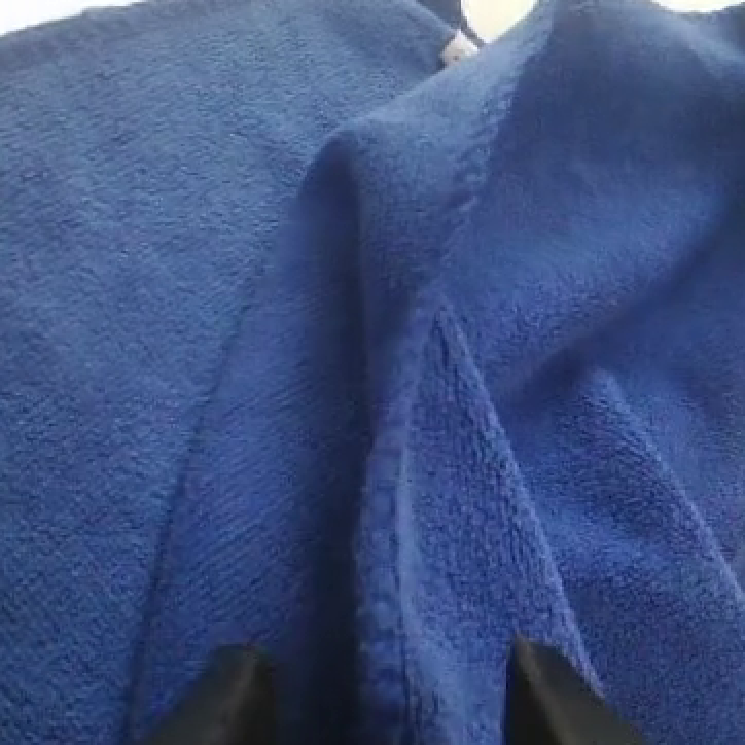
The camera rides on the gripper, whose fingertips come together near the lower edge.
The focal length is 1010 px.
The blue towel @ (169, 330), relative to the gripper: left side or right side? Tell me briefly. From what I can see, left.
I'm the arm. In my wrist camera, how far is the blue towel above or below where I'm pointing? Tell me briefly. Target offset 3.4 cm up.
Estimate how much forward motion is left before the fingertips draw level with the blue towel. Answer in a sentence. The blue towel is 5.2 cm ahead.
